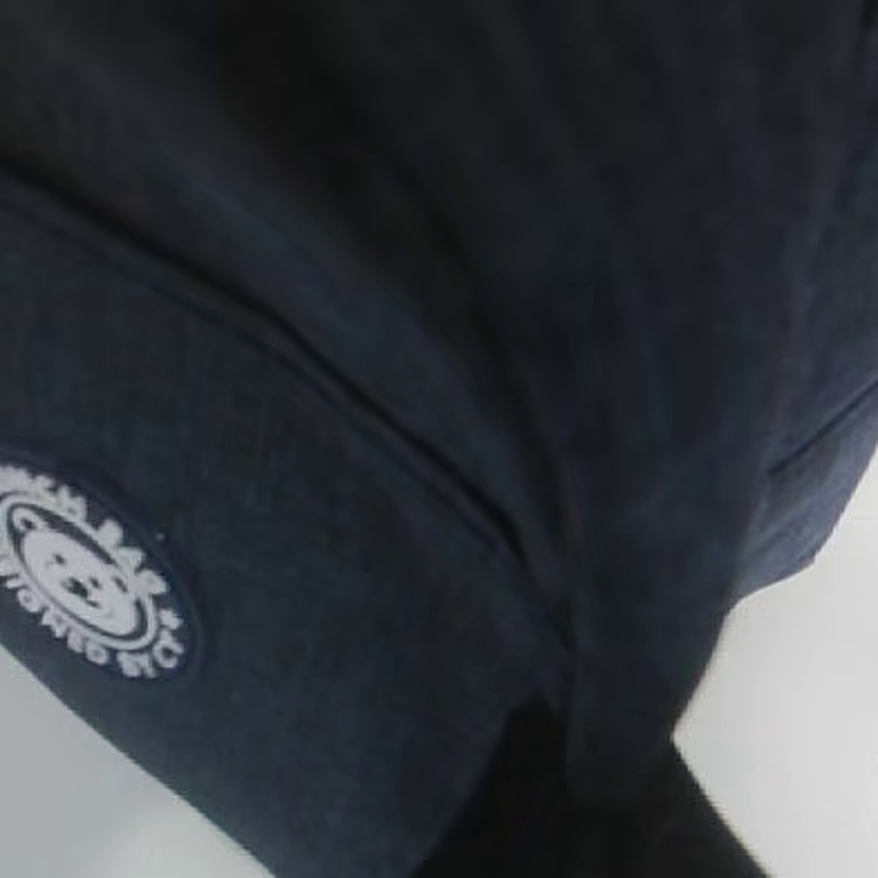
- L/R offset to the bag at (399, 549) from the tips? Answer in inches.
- 0.8in to the left or so.
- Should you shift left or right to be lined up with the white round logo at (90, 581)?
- Left.
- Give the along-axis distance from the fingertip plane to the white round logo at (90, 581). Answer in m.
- 0.029m or so.
